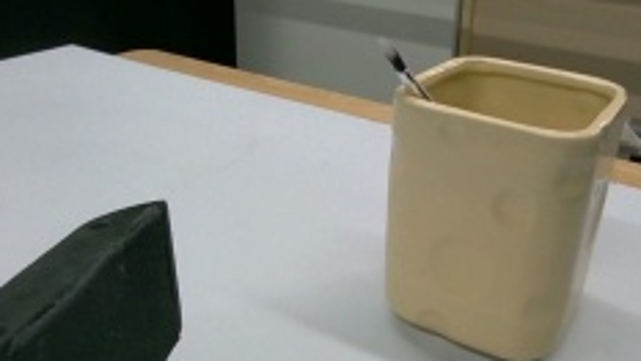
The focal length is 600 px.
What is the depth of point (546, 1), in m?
1.41
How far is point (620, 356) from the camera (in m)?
0.26
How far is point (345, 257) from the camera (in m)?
0.32
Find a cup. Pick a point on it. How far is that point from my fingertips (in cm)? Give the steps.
Where the fingertips would meet: at (442, 221), depth ≈ 11.2 cm
Cup: at (499, 210), depth ≈ 21.9 cm
Ahead = object depth - fingertip depth = 21.9 - 11.2 = 10.7 cm
Right of the fingertips ≈ 2.9 cm
Down from the fingertips ≈ 0.2 cm
Total distance = sqrt(ahead^2 + right^2 + down^2) = sqrt(10.7^2 + 2.9^2 + 0.2^2) = 11.1 cm
